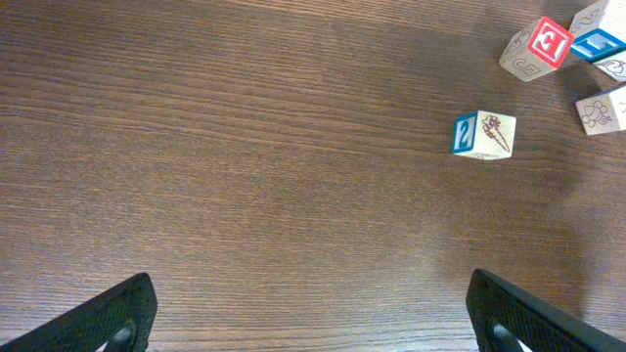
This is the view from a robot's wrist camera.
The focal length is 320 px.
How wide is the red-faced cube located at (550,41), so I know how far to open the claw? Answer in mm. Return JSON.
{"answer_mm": 44}

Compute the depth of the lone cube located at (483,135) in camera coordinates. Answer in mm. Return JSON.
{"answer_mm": 227}

